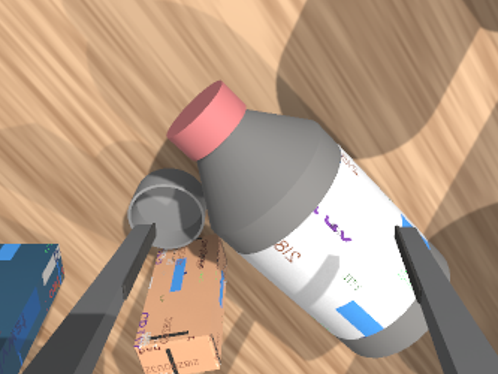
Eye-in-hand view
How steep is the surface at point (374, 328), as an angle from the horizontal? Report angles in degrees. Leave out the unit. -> 8
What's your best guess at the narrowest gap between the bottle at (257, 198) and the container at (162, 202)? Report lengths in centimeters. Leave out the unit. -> 0.8
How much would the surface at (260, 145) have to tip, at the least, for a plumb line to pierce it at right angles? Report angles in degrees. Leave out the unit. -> 51
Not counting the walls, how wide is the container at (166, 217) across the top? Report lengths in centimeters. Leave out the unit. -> 3.2
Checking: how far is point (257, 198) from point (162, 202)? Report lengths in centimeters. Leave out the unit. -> 7.7
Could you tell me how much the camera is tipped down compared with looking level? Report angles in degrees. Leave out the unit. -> 60
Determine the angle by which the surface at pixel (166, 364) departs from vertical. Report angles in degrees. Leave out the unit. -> 90
